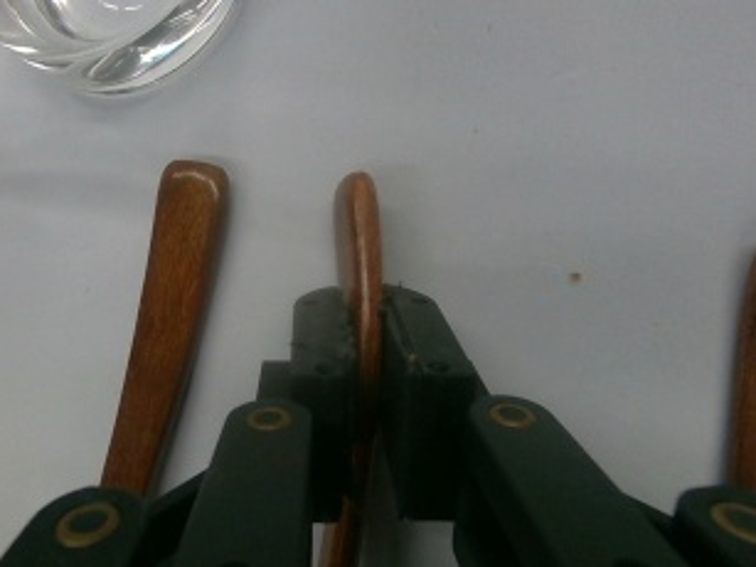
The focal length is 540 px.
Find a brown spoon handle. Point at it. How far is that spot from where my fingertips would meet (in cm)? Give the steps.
Where the fingertips would meet: pixel (355, 328), depth ≈ 11.2 cm
Brown spoon handle: pixel (195, 181), depth ≈ 11.6 cm
Forward = object depth − fingertip depth = 11.6 − 11.2 = 0.4 cm
Right of the fingertips ≈ -3.4 cm
Down from the fingertips ≈ -3.2 cm
Straight-line distance = √(forward² + right² + down²) = √(0.4² + (-3.4)² + (-3.2)²) = 4.7 cm
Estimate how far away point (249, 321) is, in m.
0.118
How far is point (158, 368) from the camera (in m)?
0.115
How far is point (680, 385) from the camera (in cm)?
9.9
